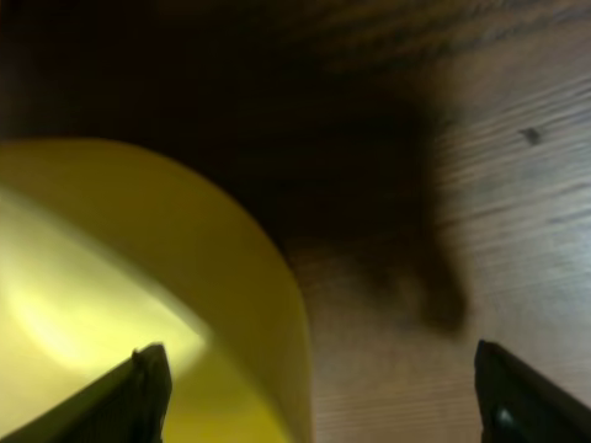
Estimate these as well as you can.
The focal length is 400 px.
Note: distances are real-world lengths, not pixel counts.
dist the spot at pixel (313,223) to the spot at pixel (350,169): 1.7 cm.
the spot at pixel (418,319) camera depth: 10.3 cm.
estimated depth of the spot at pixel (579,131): 7.3 cm.
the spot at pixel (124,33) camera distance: 8.7 cm.
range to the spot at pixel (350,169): 8.9 cm.
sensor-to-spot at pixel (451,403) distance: 11.3 cm.
